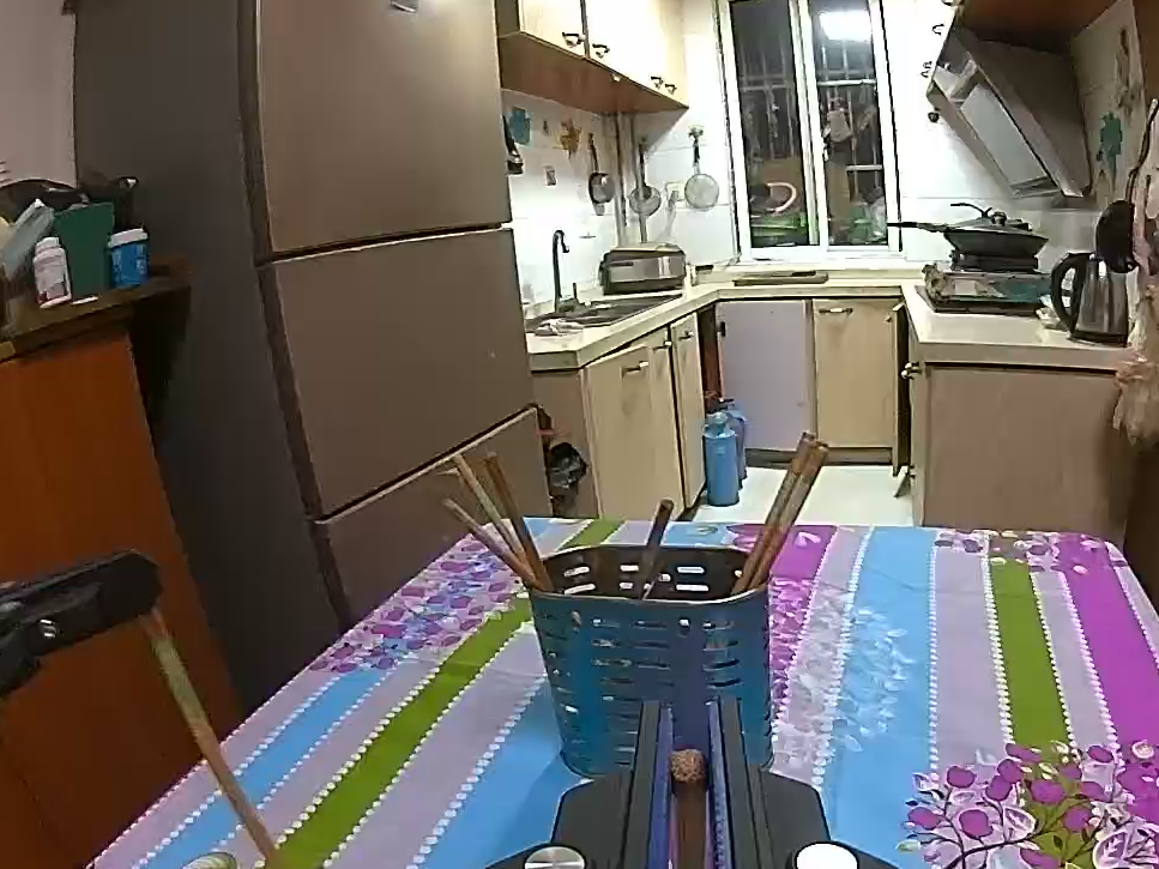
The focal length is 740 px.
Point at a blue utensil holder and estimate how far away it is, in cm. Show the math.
Pixel: (683, 647)
Endpoints: (545, 663), (768, 651)
Apparent size = √((768 − 545)² + (663 − 651)²) = 223 px
True size ≈ 13.9 cm
Distance = focal length × true size / apparent size = 740 × 13.9 / 223 = 46.1 cm
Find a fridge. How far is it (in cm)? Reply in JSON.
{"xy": [290, 68], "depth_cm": 70.9}
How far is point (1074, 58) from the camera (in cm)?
161.9
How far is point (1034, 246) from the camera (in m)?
1.879
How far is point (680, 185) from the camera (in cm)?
322.3
